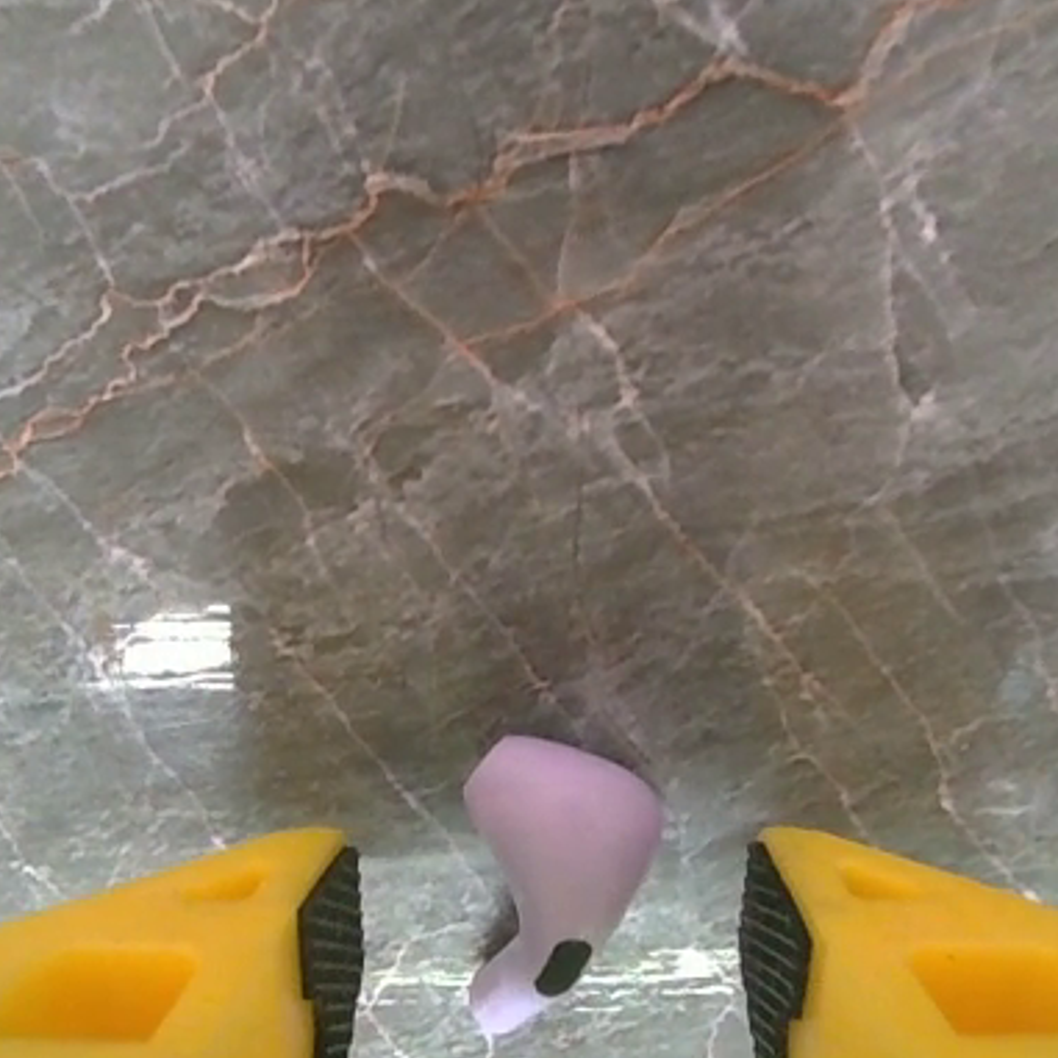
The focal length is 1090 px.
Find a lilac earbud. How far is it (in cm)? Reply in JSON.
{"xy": [559, 834], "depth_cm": 8.8}
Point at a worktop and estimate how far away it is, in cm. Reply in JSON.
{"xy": [481, 229], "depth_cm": 7.9}
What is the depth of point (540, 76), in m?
0.075
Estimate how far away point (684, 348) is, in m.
0.081
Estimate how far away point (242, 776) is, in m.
0.098
